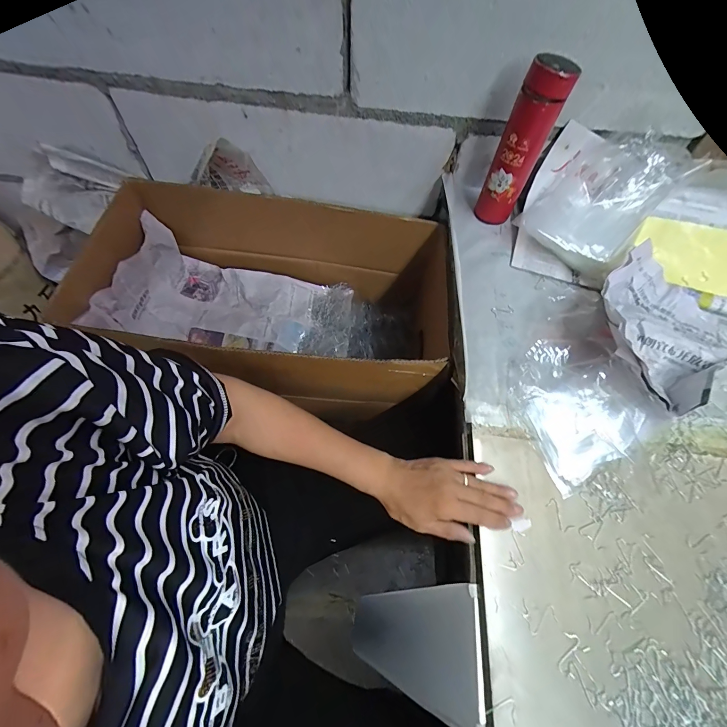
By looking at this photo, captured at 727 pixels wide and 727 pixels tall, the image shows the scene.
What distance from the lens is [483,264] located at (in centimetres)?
59.0

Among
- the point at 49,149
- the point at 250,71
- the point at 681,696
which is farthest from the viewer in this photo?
the point at 49,149

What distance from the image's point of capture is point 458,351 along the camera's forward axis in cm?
50.9

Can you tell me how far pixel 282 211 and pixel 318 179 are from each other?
0.20m

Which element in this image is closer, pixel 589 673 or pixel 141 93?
pixel 589 673

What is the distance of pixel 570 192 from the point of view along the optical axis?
1.990 ft

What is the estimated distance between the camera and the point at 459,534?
373mm

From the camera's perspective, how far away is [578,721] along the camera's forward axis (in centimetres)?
31.1

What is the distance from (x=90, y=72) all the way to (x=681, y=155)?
997mm

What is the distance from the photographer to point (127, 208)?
627mm

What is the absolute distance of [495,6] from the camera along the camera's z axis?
0.51 metres

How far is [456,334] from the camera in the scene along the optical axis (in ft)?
1.73

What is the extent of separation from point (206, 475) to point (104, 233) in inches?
26.20

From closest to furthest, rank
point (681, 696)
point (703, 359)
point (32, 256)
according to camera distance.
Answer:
point (681, 696)
point (703, 359)
point (32, 256)

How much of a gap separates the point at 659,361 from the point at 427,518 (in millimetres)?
389

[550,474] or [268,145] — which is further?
[268,145]

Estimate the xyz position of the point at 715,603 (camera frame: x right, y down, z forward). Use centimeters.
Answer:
(38.1, 26.0, 36.6)

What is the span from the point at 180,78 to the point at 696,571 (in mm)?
952

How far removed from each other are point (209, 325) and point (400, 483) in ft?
1.75

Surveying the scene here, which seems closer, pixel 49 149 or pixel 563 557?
pixel 563 557

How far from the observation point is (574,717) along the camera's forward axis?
1.025ft

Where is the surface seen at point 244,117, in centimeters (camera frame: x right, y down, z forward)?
(-22.2, -46.0, 63.3)

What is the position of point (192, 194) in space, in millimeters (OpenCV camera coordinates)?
(-301, -297, 595)
